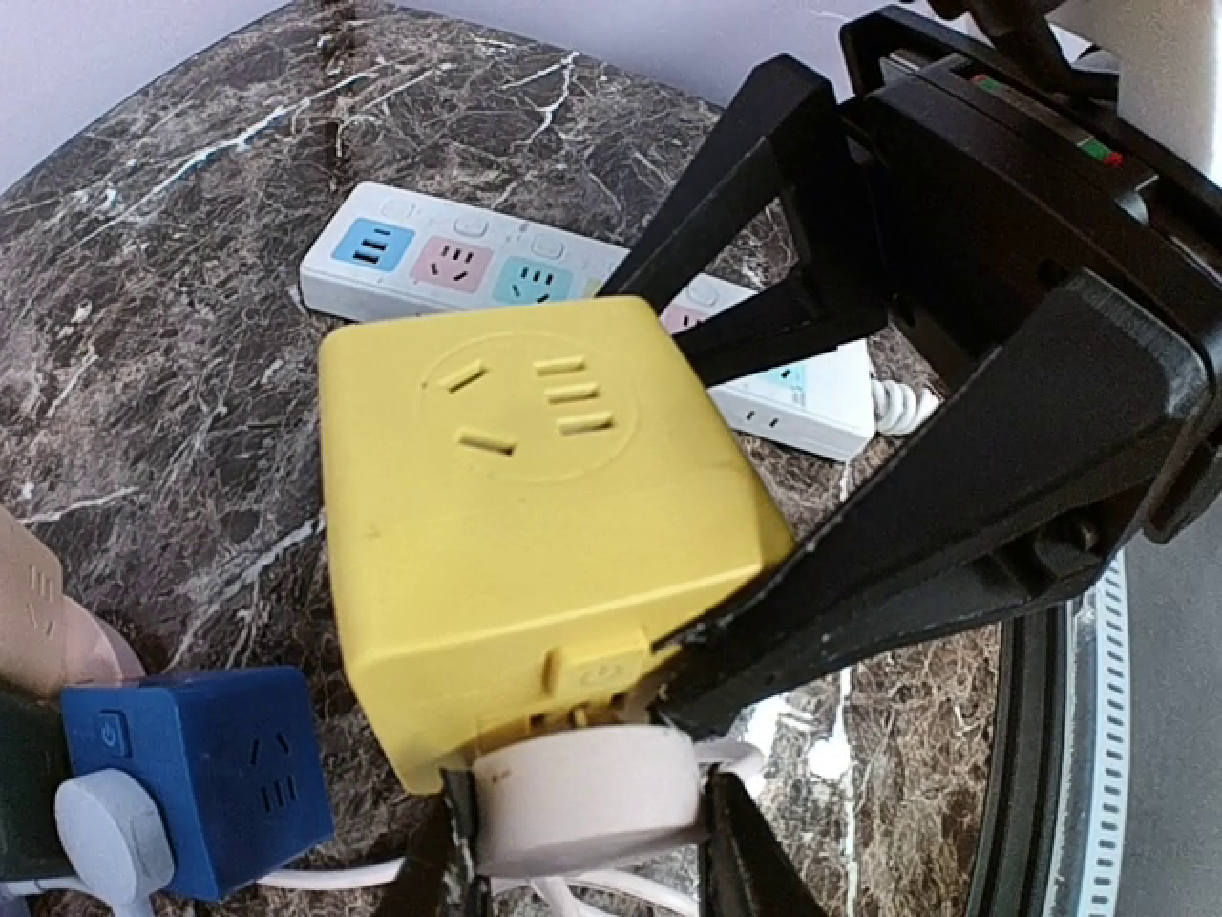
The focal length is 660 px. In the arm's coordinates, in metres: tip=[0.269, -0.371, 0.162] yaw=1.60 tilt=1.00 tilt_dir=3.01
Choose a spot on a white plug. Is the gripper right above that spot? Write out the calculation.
White plug: pixel (573, 801)
Where the gripper would land: (610, 809)
Error right in the image ~ -0.010 m
Error up in the image ~ -0.001 m
Image right, in the arm's axes = (cos(yaw), sin(yaw)) = (cos(1.60), sin(1.60)) = (-0.029, 1.000)
Image up, in the arm's axes = (-sin(yaw), cos(yaw)) = (-1.000, -0.029)
Move = error right * image right + error up * image up = -0.010 * (-0.029, 1.000) + (-0.001) * (-1.000, -0.029) = (0.001, -0.010) m
Target = tip + move = (0.269, -0.371) + (0.001, -0.010) = (0.270, -0.381) m
Length of the move = sqrt(0.001**2 + (-0.010)**2) = 0.010 m
Lined up (within 0.02 m)? 0.010 < 0.02, so yes
